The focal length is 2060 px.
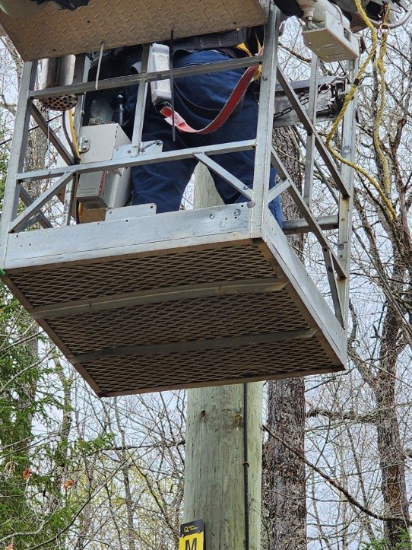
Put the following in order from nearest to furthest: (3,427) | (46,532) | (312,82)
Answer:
(312,82), (46,532), (3,427)

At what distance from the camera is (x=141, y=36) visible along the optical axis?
32.0 ft

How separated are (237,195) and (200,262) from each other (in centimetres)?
117

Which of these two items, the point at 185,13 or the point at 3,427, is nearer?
the point at 185,13

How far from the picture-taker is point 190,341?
10508 mm

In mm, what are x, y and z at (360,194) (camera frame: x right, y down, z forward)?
(1624, -846, 21594)

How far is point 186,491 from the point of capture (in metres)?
11.2

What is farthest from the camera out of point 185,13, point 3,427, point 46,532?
point 3,427

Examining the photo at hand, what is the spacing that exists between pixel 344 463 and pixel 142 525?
3253 millimetres

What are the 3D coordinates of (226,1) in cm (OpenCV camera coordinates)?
(9, -123, 930)

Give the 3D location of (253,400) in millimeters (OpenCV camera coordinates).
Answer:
(266, 703, 11531)

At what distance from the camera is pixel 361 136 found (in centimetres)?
2194

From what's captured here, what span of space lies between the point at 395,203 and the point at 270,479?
3.30 meters

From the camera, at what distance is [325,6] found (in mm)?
9562

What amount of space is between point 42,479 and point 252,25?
1156cm

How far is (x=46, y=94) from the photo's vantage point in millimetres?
10000

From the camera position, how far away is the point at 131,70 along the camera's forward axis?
1047 centimetres

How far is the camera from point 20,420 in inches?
863

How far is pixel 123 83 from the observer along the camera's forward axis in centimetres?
978

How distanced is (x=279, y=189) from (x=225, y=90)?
1.27 metres

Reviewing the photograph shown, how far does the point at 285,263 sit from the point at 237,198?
981mm

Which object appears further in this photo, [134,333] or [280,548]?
[280,548]

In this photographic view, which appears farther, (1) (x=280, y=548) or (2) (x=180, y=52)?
(1) (x=280, y=548)
